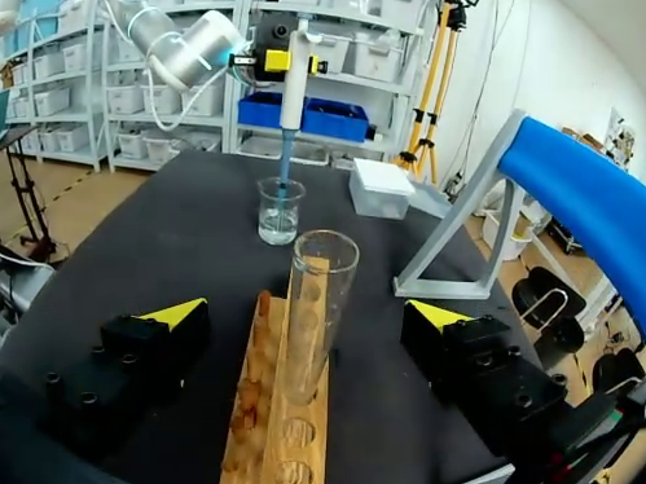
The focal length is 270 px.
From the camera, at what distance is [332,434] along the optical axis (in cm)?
20.3

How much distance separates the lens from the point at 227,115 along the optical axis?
1607 mm

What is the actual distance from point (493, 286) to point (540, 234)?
2.861 meters

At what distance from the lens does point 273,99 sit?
75.25 inches

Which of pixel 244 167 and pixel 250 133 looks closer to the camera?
pixel 244 167

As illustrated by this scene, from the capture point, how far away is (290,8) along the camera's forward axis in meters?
1.170

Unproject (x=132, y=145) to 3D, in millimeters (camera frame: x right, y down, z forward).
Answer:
(-1570, -751, 1748)

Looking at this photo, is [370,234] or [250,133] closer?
[370,234]

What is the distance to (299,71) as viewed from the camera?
0.260 meters

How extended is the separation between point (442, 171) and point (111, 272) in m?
2.656

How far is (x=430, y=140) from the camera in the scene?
5.947 feet

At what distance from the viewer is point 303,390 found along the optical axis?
14.0 centimetres

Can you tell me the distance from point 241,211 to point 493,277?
0.424 meters

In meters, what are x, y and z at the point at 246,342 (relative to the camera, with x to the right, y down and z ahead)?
(-0.079, 0.108, 0.268)

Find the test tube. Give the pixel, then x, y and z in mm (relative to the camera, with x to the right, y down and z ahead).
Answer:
(316, 308), at (-2, 23, 93)

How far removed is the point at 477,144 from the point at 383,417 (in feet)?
8.841

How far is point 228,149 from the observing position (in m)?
1.761

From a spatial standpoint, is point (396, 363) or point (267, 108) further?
point (267, 108)
